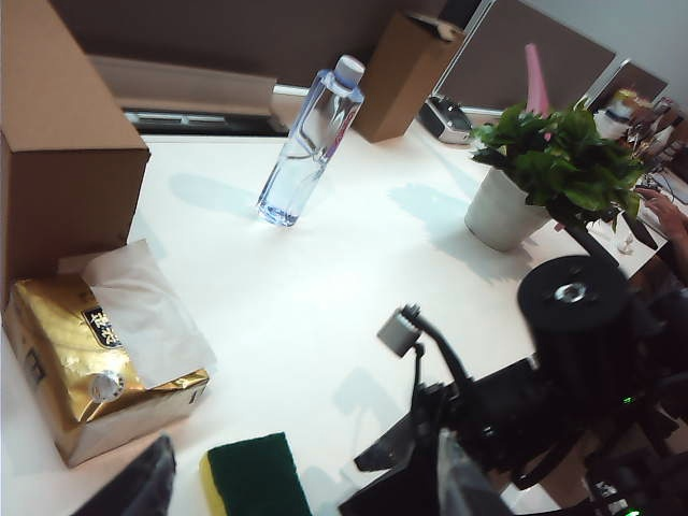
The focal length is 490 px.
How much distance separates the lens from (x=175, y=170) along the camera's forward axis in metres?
0.66

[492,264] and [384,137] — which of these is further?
[384,137]

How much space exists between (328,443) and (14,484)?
24.8cm

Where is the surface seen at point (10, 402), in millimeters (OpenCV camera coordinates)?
(-255, 107, 363)

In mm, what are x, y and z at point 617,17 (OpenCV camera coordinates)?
(1554, -1422, 2876)

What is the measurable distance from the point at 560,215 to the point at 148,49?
703 mm

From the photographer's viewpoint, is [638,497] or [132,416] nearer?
[132,416]

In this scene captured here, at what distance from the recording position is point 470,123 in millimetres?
1342

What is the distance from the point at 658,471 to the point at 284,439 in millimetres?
332

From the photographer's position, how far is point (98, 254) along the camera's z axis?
411 mm

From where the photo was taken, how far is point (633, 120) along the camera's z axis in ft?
7.64

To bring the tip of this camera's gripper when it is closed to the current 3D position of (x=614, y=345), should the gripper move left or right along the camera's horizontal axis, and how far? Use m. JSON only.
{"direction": "right", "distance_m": 0.154}

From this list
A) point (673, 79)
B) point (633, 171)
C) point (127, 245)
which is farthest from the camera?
point (673, 79)

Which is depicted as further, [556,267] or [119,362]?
[119,362]

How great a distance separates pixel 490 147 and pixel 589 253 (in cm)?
49.0

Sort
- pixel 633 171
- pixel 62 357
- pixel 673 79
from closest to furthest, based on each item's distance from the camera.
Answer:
1. pixel 62 357
2. pixel 633 171
3. pixel 673 79

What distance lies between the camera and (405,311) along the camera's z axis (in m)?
0.34

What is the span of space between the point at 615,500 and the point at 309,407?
28.9 cm

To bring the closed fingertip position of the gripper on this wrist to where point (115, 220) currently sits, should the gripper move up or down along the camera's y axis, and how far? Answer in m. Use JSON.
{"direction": "up", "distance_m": 0.069}

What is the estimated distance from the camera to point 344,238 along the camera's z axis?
2.398 ft

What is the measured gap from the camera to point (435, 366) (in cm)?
61.7

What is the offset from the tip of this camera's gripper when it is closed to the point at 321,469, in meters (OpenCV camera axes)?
(-0.019, 0.153, 0.349)

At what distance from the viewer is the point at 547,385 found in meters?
0.32

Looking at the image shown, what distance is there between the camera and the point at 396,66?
0.96 meters

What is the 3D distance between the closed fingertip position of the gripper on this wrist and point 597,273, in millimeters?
247

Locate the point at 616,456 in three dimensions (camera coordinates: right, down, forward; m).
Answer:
(0.248, 0.186, 0.461)

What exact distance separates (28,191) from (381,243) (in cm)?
51.3
